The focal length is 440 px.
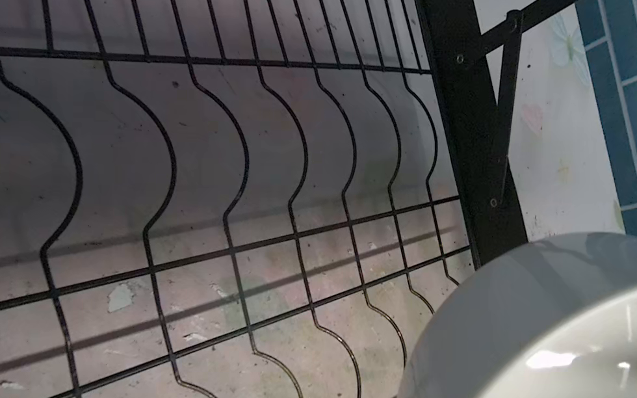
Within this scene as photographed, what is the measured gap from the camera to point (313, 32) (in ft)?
0.947

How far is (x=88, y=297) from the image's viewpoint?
0.688ft

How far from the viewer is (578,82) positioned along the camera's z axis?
0.482 metres

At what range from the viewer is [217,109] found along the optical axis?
0.249m

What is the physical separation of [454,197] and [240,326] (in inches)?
6.81

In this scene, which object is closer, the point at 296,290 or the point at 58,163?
the point at 58,163

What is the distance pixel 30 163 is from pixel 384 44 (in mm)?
216

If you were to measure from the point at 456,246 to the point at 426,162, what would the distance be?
0.066 m

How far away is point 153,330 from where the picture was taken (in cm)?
21.9

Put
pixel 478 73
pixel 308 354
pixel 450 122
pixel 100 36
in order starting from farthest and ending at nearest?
pixel 450 122, pixel 478 73, pixel 308 354, pixel 100 36

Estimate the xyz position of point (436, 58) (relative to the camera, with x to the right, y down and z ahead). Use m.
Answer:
(0.084, -0.092, 0.304)

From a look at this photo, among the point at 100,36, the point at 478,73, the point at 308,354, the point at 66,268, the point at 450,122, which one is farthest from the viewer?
the point at 450,122

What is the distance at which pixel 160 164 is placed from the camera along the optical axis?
0.231 metres

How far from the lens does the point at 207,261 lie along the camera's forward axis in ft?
0.767

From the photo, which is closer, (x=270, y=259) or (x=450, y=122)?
(x=270, y=259)

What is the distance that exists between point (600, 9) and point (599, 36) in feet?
0.100

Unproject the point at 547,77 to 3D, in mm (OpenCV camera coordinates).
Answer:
(251, -126, 446)

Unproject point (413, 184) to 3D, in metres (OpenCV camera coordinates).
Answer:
(0.070, -0.009, 0.312)

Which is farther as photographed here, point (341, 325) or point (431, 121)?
point (431, 121)

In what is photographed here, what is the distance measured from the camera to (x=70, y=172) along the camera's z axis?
0.215 meters

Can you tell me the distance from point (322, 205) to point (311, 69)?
80 mm

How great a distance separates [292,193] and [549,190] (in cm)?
29.4

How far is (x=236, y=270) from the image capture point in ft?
0.787
